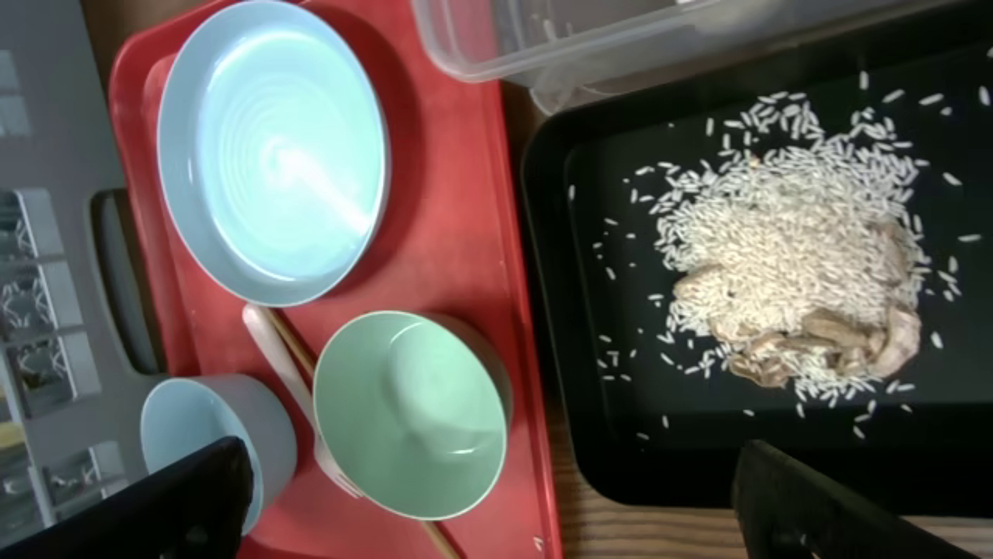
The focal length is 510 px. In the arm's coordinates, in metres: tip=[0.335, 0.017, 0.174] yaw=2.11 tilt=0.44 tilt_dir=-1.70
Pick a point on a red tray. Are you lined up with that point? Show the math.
Red tray: pixel (442, 263)
Where the gripper would land: (614, 293)
Error right in the image ~ -0.101 m
Error up in the image ~ 0.010 m
Image right, in the arm's axes = (cos(yaw), sin(yaw)) = (cos(2.11), sin(2.11)) = (-0.513, 0.858)
Image up, in the arm's axes = (-sin(yaw), cos(yaw)) = (-0.858, -0.513)
Move = error right * image right + error up * image up = -0.101 * (-0.513, 0.858) + 0.010 * (-0.858, -0.513) = (0.043, -0.092) m
Goal = tip + move = (0.335, 0.017) + (0.043, -0.092) = (0.378, -0.075) m
Length of the move = sqrt(0.043**2 + (-0.092)**2) = 0.102 m
Lined up (within 0.02 m)? 0.102 >= 0.02, so no
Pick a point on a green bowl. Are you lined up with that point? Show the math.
Green bowl: pixel (411, 387)
Where the gripper would land: (614, 293)
Error right in the image ~ -0.123 m
Error up in the image ~ -0.070 m
Image right, in the arm's axes = (cos(yaw), sin(yaw)) = (cos(2.11), sin(2.11)) = (-0.513, 0.858)
Image up, in the arm's axes = (-sin(yaw), cos(yaw)) = (-0.858, -0.513)
Move = error right * image right + error up * image up = -0.123 * (-0.513, 0.858) + (-0.070) * (-0.858, -0.513) = (0.123, -0.070) m
Goal = tip + move = (0.335, 0.017) + (0.123, -0.070) = (0.458, -0.053) m
Length of the move = sqrt(0.123**2 + (-0.070)**2) = 0.142 m
Lined up (within 0.02 m)? 0.142 >= 0.02, so no
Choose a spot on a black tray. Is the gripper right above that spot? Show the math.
Black tray: pixel (919, 466)
Where the gripper would land: (614, 293)
Error right in the image ~ 0.135 m
Error up in the image ~ -0.067 m
Image right, in the arm's axes = (cos(yaw), sin(yaw)) = (cos(2.11), sin(2.11)) = (-0.513, 0.858)
Image up, in the arm's axes = (-sin(yaw), cos(yaw)) = (-0.858, -0.513)
Move = error right * image right + error up * image up = 0.135 * (-0.513, 0.858) + (-0.067) * (-0.858, -0.513) = (-0.012, 0.150) m
Goal = tip + move = (0.335, 0.017) + (-0.012, 0.150) = (0.323, 0.167) m
Length of the move = sqrt((-0.012)**2 + 0.150**2) = 0.150 m
Lined up (within 0.02 m)? 0.150 >= 0.02, so no
